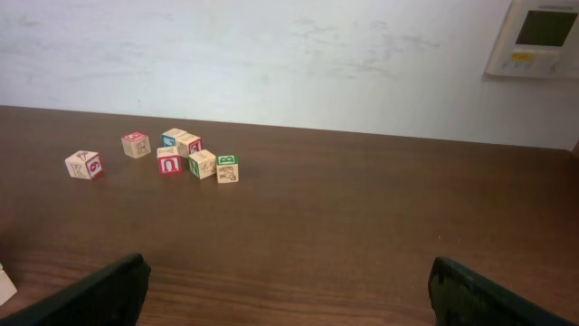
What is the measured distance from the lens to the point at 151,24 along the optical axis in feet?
1.784

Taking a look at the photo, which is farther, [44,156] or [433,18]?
[433,18]

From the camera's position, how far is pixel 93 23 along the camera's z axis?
548 millimetres

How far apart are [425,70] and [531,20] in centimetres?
17.4

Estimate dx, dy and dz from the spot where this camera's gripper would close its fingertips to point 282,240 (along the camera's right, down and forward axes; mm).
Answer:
(-5, 56, 246)

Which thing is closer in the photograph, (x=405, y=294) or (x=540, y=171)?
(x=405, y=294)

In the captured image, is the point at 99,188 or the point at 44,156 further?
the point at 44,156

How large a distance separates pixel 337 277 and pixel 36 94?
729 mm

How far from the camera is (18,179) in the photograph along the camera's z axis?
0.412 m

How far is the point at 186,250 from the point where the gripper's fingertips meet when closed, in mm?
256

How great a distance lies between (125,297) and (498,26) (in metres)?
0.655

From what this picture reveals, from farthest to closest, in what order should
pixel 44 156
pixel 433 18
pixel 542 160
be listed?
pixel 542 160
pixel 433 18
pixel 44 156

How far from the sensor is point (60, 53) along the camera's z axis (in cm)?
58.1

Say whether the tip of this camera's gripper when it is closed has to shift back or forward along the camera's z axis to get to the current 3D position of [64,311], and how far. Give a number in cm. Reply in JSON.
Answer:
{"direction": "back", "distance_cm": 3.3}

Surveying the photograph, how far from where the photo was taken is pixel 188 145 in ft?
1.549

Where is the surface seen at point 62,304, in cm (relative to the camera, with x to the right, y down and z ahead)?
(-4.7, 3.0, 6.1)

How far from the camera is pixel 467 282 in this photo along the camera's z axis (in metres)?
0.076

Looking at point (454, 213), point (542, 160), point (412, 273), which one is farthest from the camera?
point (542, 160)

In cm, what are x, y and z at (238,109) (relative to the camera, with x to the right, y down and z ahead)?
(-10.2, -11.1, 61.8)

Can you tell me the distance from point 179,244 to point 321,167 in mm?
258

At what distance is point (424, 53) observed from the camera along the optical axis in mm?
539

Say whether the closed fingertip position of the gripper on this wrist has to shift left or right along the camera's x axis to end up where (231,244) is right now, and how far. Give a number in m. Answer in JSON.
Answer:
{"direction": "left", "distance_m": 0.063}

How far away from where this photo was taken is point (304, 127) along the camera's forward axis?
0.629 metres

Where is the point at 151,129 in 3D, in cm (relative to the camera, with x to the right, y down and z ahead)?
(-26.8, -6.3, 57.8)

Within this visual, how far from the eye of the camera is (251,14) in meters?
0.525

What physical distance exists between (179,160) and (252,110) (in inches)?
8.79

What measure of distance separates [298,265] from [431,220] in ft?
0.657
